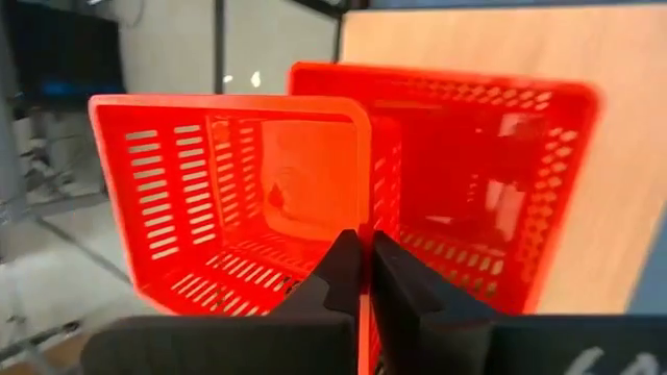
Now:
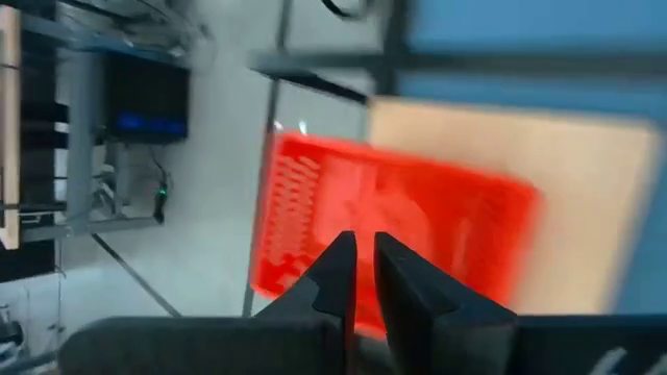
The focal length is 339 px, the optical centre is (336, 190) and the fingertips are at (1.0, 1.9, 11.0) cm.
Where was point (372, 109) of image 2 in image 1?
[345, 26]
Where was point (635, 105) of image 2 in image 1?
out of view
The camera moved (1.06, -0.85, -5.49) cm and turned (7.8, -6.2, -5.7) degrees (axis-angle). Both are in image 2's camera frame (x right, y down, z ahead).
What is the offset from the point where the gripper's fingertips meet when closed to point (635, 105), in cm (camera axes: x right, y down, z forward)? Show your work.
Same point in image 1: out of view, so can't triangulate
Depth ≈ 22.6 cm
Right of the camera ≈ 20.2 cm
Down from the camera ≈ -5.8 cm
From the fingertips = (right, down, depth) − fingertips = (20.2, -5.8, 22.6) − (1.0, 1.9, 11.0) = (19.2, -7.7, 11.6) cm
Between the fingers? no
